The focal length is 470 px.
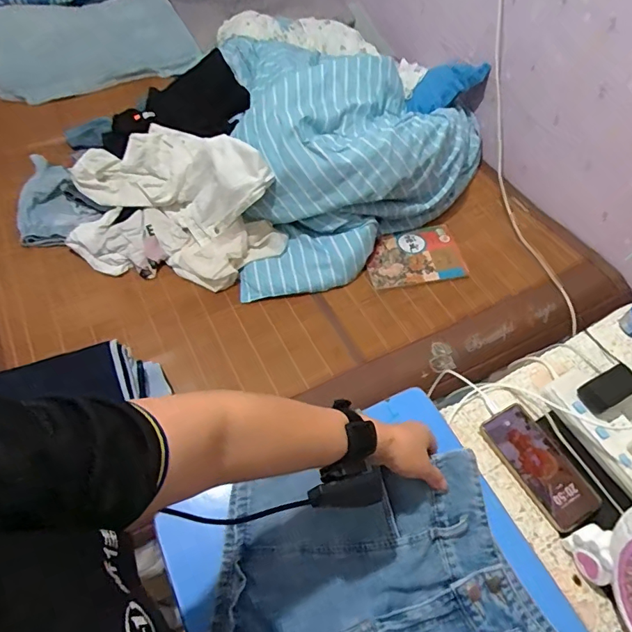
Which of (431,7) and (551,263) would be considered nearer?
(551,263)

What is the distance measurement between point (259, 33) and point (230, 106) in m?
0.31

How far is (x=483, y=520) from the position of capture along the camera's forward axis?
543 millimetres

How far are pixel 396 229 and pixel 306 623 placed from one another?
0.97 meters

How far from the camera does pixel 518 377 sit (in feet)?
2.40

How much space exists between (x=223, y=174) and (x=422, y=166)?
480mm

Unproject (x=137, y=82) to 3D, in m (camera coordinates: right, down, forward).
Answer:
(-0.615, -0.804, 1.615)

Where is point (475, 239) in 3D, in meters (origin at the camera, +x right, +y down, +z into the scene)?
(0.440, -0.213, 1.299)

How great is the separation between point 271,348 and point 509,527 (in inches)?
25.96

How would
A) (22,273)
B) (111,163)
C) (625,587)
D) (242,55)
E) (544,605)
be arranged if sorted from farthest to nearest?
(242,55), (111,163), (22,273), (544,605), (625,587)

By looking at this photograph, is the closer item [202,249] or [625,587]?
[625,587]

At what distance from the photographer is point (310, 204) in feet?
3.72

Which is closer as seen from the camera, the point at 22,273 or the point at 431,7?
the point at 22,273

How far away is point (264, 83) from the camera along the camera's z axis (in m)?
1.33

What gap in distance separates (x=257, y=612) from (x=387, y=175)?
90.2 centimetres

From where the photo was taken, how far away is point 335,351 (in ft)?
3.70

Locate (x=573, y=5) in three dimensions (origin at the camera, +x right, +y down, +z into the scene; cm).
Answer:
(58.7, -70.8, 106.9)

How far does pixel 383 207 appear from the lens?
3.861 ft

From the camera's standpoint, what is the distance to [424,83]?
4.304 ft

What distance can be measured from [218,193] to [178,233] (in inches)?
6.30

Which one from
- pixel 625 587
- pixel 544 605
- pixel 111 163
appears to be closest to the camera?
pixel 625 587

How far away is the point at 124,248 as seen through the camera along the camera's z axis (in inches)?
45.35

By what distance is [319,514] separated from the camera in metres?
0.56
